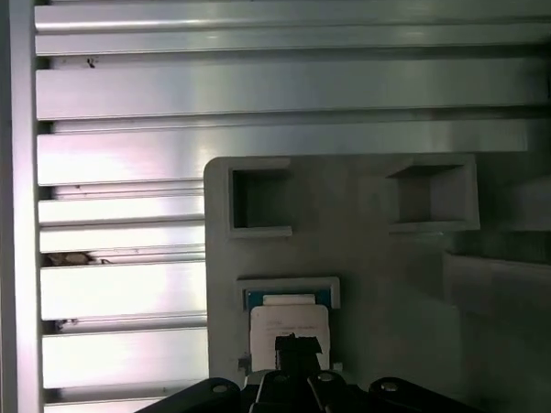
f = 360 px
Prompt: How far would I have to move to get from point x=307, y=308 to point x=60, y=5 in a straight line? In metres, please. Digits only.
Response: 0.234

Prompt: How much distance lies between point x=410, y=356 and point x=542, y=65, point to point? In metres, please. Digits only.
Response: 0.202

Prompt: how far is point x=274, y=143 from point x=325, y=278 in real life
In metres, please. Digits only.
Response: 0.086

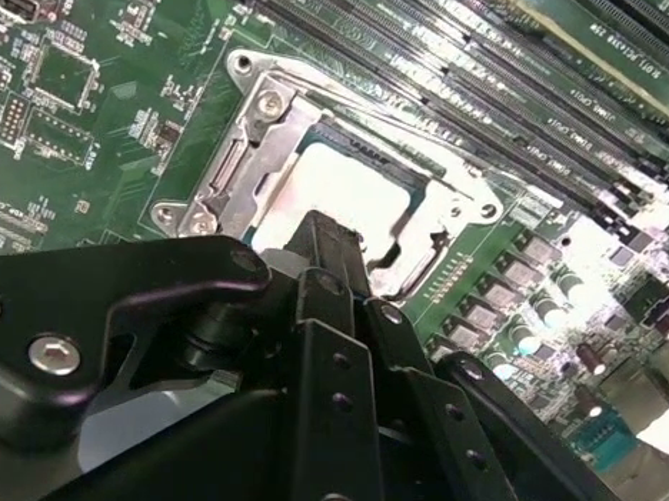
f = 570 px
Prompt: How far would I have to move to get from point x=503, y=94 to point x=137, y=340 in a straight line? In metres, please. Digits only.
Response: 0.139

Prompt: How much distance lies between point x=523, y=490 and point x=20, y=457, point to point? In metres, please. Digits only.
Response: 0.082

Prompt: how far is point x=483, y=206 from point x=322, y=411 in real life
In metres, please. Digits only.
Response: 0.139

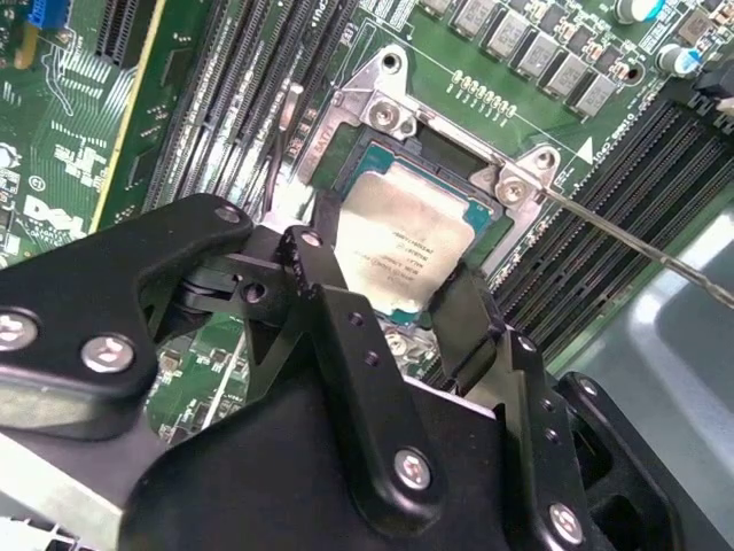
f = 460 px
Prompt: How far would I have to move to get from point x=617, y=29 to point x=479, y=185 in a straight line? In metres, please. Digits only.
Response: 0.056

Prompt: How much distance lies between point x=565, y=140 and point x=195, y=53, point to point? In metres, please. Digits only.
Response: 0.112

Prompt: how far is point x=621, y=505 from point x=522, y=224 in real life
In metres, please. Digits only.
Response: 0.089

